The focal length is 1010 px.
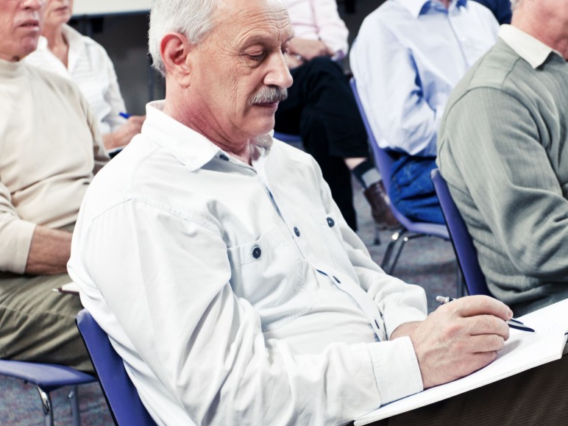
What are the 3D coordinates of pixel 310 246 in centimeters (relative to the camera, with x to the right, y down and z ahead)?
(4, 5, 143)

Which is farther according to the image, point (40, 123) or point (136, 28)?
point (136, 28)

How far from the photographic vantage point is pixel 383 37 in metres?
3.05

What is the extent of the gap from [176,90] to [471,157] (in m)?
0.64

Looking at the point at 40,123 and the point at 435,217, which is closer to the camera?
the point at 40,123

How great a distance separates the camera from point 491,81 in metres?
1.86

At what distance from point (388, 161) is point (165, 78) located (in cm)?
150

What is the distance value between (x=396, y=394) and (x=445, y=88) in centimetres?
197

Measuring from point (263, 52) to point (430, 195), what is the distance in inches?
57.3

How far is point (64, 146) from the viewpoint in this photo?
226cm

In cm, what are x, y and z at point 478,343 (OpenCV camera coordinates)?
(23, 16, 120)

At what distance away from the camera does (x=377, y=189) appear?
378 cm

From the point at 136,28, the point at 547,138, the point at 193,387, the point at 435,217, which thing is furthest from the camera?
the point at 136,28

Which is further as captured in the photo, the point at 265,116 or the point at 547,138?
the point at 547,138

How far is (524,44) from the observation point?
197 cm

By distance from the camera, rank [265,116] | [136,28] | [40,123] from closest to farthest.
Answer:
[265,116]
[40,123]
[136,28]

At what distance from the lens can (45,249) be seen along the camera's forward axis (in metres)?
2.02

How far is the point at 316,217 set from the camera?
1487mm

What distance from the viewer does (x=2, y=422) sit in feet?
8.48

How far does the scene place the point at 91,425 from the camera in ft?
8.39

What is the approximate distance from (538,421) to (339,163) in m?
2.63

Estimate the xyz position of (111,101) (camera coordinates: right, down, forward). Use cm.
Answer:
(-58, -37, 340)

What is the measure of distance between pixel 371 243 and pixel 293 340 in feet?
8.50
